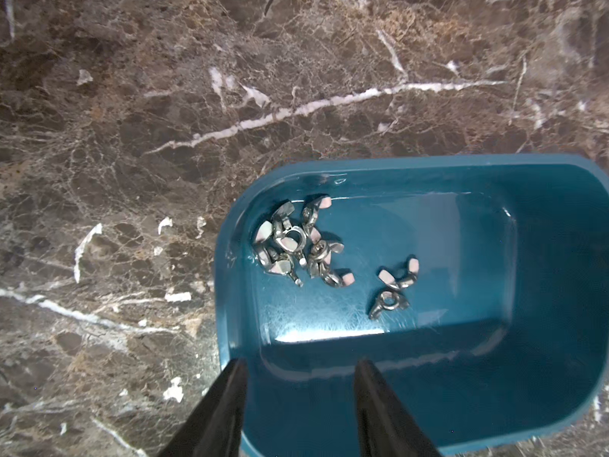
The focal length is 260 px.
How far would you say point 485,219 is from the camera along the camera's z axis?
0.21 metres

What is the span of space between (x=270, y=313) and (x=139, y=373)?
0.344 ft

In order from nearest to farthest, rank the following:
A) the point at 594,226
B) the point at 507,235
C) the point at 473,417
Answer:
1. the point at 594,226
2. the point at 473,417
3. the point at 507,235

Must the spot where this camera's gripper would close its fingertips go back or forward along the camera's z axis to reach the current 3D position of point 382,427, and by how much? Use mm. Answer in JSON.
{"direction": "back", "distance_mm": 25}

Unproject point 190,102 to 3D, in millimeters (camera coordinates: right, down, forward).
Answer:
(-78, -81, 174)

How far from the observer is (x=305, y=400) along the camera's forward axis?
19.3 cm

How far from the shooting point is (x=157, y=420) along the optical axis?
0.19 meters

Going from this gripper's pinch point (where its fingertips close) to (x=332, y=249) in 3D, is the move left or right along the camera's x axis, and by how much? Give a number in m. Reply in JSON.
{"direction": "right", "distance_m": 0.022}

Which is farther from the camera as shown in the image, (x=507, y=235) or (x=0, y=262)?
(x=507, y=235)

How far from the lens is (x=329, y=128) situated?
0.19 meters

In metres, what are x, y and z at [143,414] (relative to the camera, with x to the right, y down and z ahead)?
(-0.122, 0.132, 0.192)

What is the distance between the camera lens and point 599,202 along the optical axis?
15.6 centimetres

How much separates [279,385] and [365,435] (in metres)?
0.13

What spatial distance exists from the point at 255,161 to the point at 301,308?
0.11 m

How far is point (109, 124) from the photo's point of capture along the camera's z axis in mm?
168

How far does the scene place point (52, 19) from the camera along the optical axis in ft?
0.52

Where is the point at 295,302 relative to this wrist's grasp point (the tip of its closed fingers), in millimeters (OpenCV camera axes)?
(-6, 2, 100)

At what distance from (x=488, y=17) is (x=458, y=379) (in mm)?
270

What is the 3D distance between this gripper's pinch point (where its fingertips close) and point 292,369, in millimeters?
118

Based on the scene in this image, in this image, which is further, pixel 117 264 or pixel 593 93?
pixel 593 93

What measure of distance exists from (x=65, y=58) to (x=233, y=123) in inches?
4.31

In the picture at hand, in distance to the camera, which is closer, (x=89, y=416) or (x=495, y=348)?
(x=89, y=416)

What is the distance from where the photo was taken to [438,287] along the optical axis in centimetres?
21.2

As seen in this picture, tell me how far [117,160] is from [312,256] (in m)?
0.15

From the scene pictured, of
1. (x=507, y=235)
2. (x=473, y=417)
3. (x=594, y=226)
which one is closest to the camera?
(x=594, y=226)

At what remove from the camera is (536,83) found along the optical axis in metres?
0.21

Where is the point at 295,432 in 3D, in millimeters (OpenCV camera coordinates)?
(-6, 126, 169)
